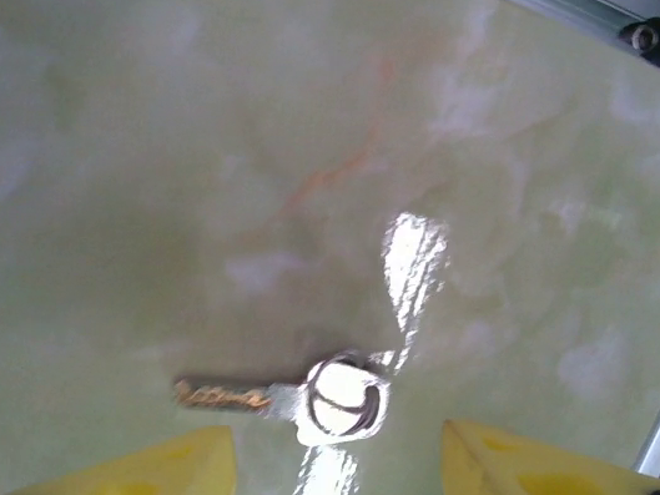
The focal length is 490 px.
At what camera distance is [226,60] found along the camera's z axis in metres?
0.104

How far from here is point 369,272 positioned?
119 millimetres

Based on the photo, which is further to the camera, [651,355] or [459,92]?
[651,355]

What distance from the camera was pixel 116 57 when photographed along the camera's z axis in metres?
0.100

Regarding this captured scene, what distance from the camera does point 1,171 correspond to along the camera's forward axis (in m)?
0.100

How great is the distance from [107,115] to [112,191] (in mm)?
16

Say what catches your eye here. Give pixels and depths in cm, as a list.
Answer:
- key (301,399): 12.2 cm

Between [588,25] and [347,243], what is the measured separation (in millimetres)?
125

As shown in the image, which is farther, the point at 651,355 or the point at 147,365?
the point at 651,355

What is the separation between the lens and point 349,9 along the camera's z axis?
0.106m

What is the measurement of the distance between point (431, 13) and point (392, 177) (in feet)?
0.123

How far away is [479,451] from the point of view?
0.247 feet

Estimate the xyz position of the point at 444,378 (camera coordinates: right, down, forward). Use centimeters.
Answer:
(3.1, 3.5, 12.9)

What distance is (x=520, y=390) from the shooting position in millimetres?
134

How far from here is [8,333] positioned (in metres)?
0.107

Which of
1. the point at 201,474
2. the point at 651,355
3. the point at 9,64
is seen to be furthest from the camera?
the point at 651,355

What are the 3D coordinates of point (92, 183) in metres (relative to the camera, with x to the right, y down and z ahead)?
(-0.051, -0.014, 0.104)

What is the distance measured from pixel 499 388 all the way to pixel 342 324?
0.049m
